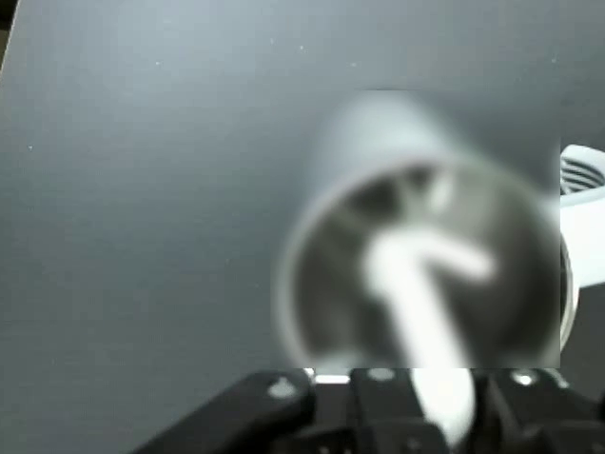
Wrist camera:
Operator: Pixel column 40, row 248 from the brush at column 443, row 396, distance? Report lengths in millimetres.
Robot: 376 mm
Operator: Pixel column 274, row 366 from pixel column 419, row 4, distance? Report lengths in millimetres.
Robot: 248 mm
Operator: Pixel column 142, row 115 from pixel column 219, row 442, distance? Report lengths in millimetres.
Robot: 351 mm
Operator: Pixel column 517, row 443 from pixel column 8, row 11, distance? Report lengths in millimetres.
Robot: 436 mm
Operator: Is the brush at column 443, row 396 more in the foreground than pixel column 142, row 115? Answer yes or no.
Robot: Yes
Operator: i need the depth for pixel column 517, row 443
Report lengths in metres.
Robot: 0.111 m
